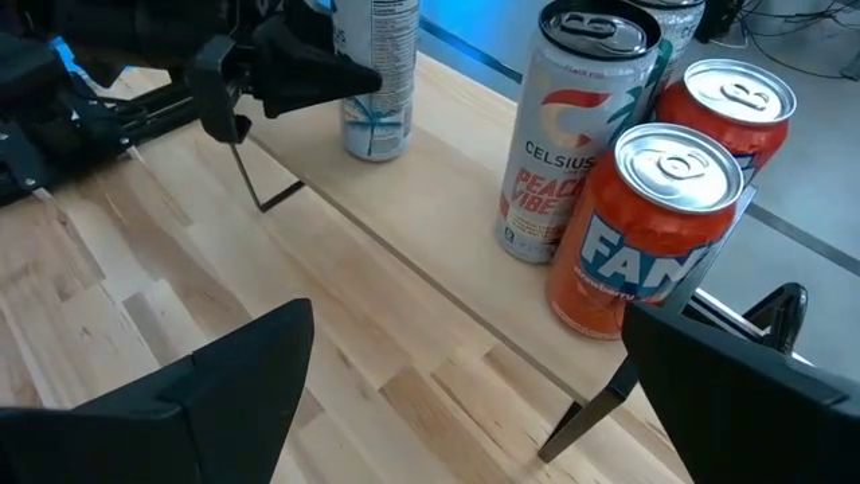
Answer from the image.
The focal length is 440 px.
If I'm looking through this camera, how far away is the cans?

184 mm

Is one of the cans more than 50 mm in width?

Yes

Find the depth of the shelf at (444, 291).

293 mm

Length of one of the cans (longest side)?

122 mm

